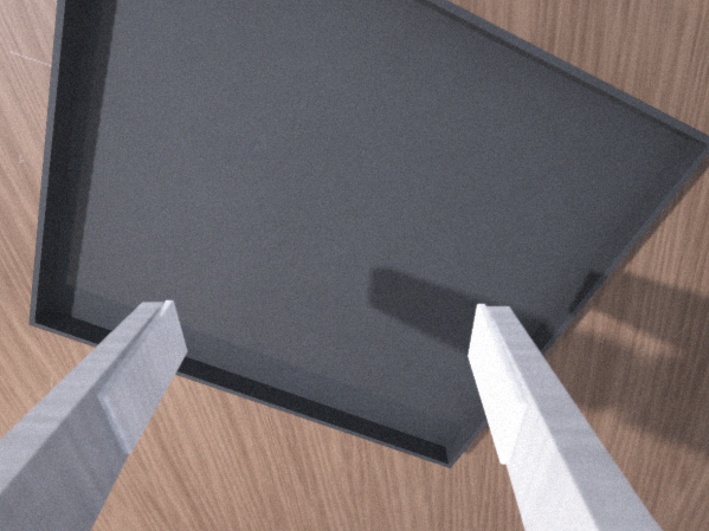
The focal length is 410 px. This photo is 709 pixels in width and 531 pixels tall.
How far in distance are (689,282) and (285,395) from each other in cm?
17.3

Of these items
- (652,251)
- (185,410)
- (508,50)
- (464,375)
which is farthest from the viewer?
(185,410)

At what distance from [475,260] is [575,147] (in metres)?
0.051

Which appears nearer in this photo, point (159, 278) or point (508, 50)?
point (508, 50)

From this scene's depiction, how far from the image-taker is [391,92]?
13.2 centimetres

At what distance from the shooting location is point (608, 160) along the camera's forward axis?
13.9cm

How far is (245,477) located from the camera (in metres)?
0.224

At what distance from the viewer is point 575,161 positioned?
140 millimetres

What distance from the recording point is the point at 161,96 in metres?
0.135

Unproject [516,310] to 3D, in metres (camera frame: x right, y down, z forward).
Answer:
(0.066, 0.018, 0.167)

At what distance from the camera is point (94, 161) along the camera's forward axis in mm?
145

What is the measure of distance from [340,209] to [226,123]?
49 millimetres

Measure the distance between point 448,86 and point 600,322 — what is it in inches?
4.57

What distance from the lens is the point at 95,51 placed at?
0.129 metres

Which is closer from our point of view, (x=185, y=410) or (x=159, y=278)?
(x=159, y=278)

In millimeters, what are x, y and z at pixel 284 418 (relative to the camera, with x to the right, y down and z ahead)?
(-34, 75, 203)

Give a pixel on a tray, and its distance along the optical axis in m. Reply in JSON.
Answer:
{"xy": [333, 188], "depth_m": 0.147}

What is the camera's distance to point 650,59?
0.420ft
